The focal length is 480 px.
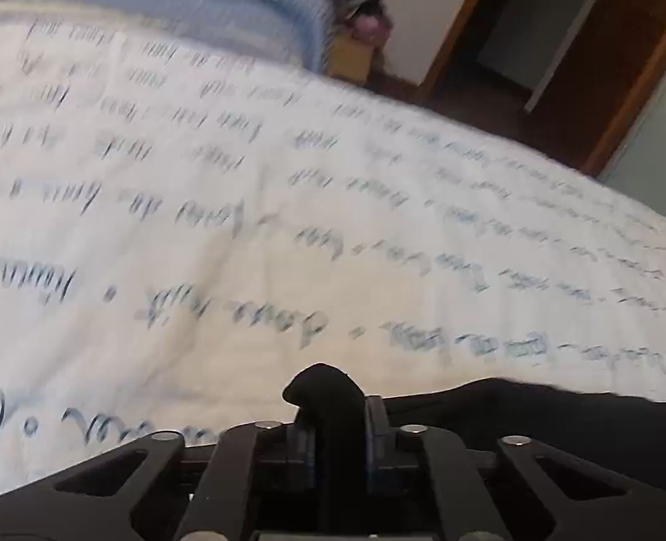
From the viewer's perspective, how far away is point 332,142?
0.376m

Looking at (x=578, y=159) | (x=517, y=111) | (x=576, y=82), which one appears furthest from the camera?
(x=517, y=111)

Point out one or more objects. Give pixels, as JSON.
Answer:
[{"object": "pants", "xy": [604, 440]}]

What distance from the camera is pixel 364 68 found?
75.45 inches

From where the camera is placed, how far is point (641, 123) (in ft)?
4.352

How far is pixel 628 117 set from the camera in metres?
1.363

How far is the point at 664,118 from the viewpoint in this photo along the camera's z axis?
4.022 feet

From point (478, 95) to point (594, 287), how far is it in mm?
2983

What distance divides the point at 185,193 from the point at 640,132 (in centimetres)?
162.7

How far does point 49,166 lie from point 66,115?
7.0 cm

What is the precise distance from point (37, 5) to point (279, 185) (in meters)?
0.628

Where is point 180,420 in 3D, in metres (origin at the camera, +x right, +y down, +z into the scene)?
(-0.056, 0.055, 0.162)

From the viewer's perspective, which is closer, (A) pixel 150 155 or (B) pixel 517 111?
(A) pixel 150 155

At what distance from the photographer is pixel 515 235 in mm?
372

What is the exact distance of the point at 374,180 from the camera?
1.160 ft

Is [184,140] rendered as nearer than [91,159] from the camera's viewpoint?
No

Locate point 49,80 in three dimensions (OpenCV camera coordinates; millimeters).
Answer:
(-228, -155, 310)

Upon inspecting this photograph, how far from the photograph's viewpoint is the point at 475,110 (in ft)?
8.695
